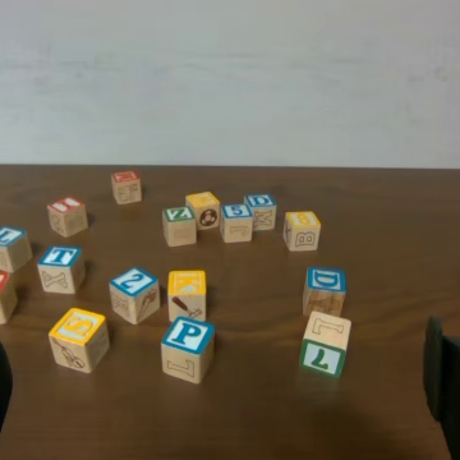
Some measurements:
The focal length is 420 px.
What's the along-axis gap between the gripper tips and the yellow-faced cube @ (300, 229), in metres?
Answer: Around 0.316 m forward.
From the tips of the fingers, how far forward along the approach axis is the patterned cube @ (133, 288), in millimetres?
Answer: It's 210 mm.
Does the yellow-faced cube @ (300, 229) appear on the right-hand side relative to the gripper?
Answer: Yes.
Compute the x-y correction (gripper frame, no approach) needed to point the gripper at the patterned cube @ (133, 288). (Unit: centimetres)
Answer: The sideways and vertical offset from the gripper's axis to the patterned cube @ (133, 288) is 6.5 cm to the left and 11.1 cm down.
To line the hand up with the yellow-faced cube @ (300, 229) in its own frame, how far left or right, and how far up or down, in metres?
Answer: In gripper coordinates, pointing the fingers straight at the yellow-faced cube @ (300, 229) calls for a shift of 0.088 m to the right and 0.107 m down.
